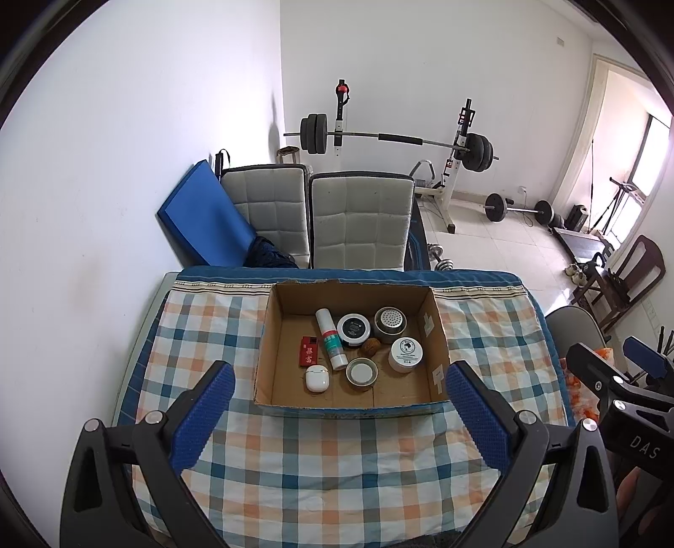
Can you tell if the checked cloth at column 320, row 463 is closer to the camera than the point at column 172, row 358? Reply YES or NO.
YES
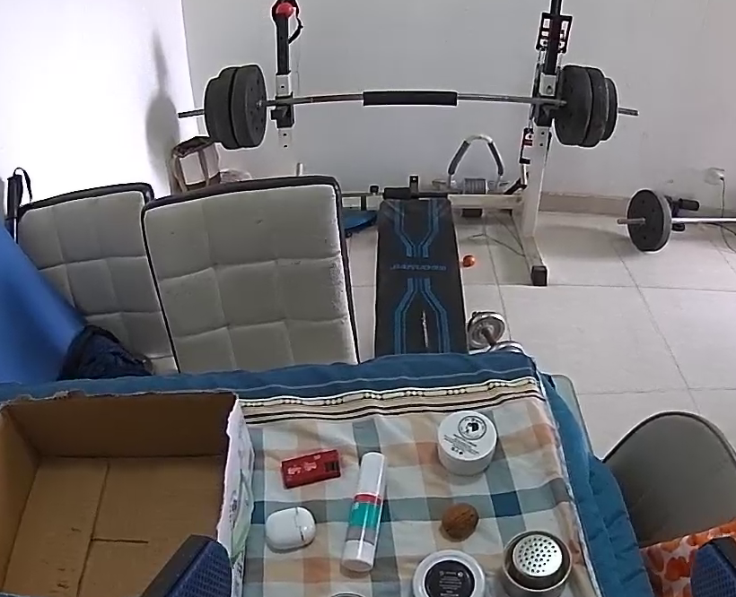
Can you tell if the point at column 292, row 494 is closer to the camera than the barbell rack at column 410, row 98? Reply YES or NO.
YES
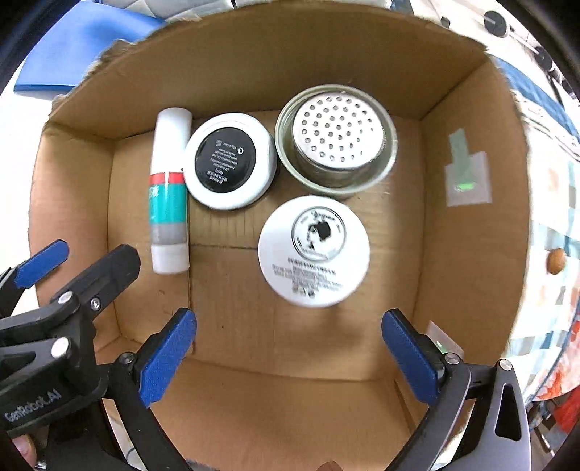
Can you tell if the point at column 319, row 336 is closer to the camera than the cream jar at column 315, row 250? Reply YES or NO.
NO
